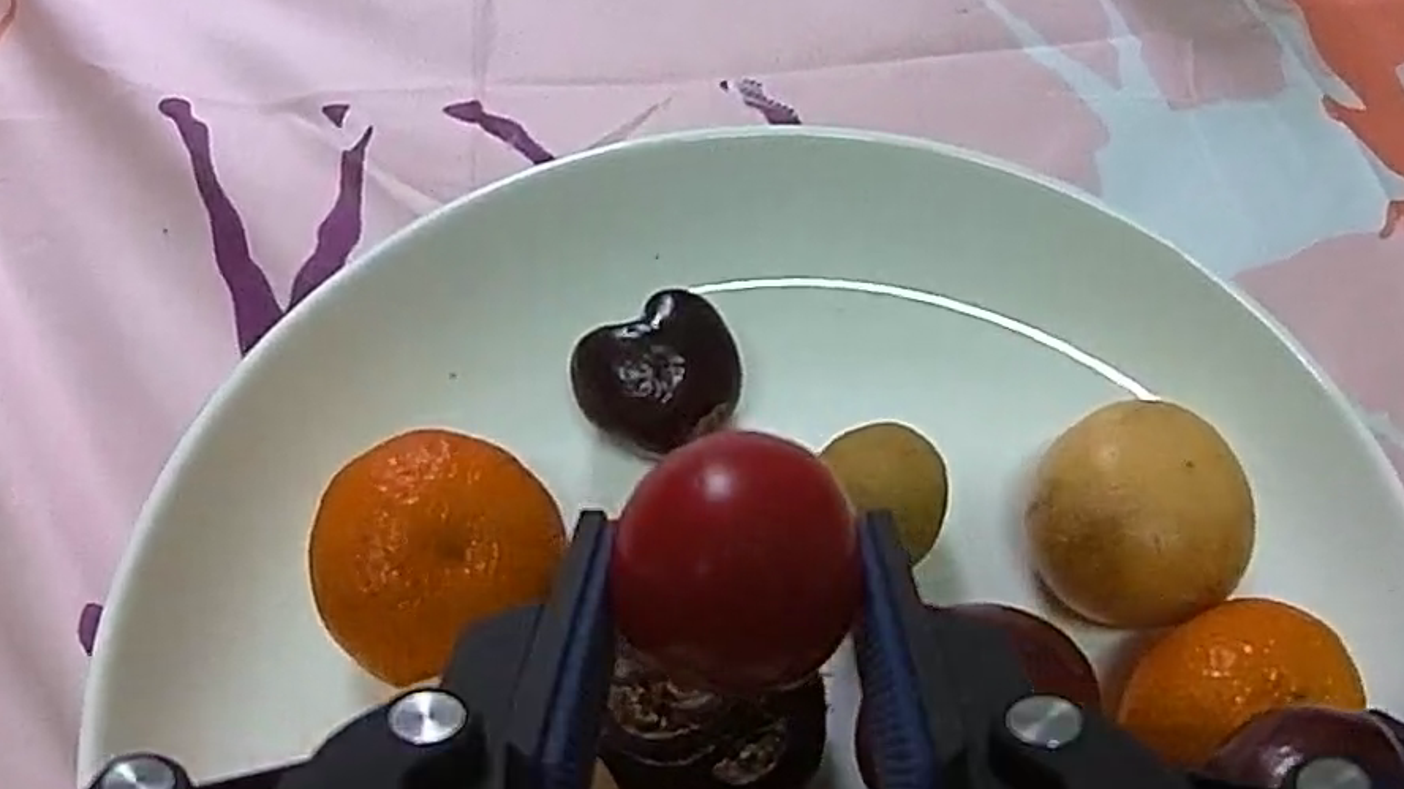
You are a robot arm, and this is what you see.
Would the part of the white oval plate at column 954, row 294 be in the half of this photo touching the neighbouring image if the neighbour went on the left?
no
Which side edge of the image is the white oval plate at column 954, row 294 close to, right or left?
right
